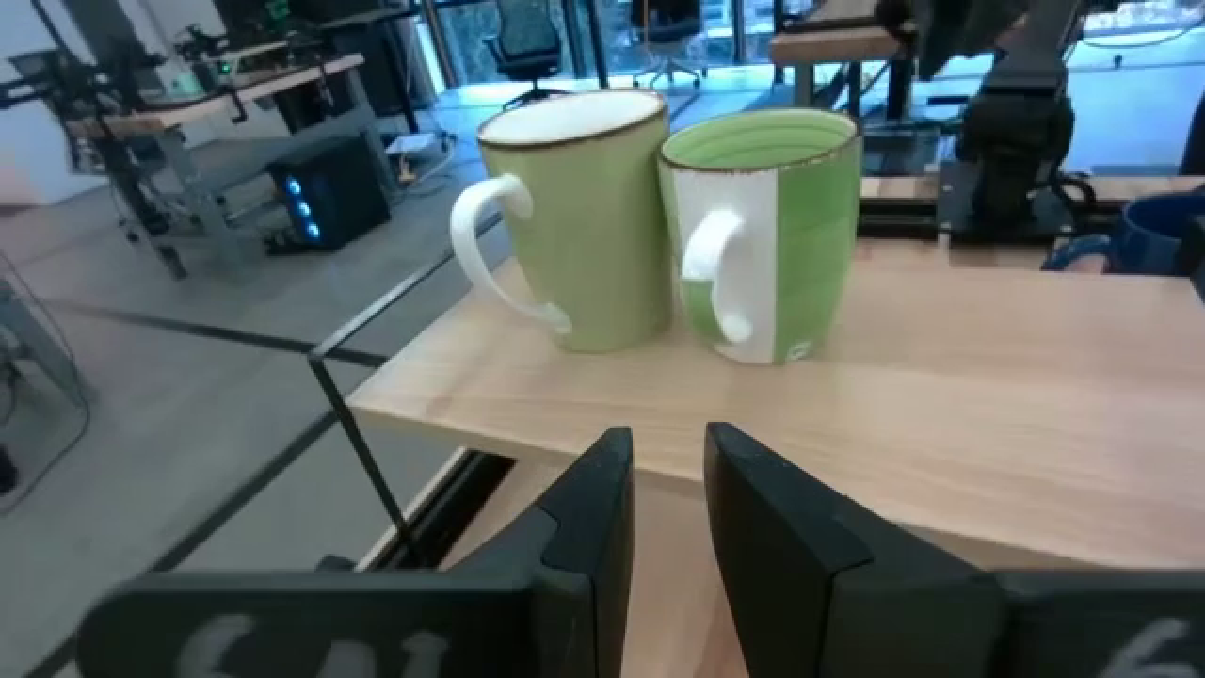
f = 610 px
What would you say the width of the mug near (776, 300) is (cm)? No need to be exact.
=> 8 centimeters
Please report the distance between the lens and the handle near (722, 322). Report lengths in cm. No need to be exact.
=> 25 centimeters
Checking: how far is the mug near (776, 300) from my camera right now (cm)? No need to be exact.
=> 27 centimeters
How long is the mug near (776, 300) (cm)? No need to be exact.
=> 12 centimeters
